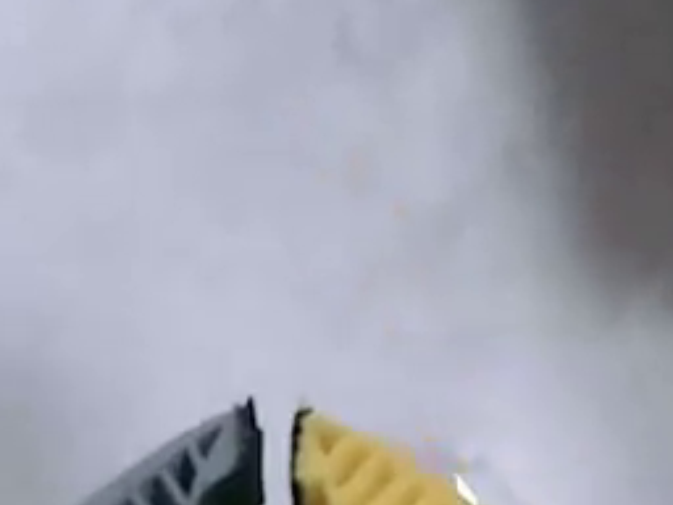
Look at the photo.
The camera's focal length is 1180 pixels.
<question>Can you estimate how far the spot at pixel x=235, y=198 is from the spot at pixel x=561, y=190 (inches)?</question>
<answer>2.1 in</answer>
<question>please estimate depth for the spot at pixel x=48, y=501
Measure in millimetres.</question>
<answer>190 mm</answer>
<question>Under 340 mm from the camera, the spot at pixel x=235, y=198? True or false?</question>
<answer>True</answer>
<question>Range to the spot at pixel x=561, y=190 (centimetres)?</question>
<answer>18.7 cm</answer>
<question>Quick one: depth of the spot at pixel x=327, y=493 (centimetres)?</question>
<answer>11.7 cm</answer>
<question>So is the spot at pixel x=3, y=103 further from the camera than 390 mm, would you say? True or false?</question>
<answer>False</answer>
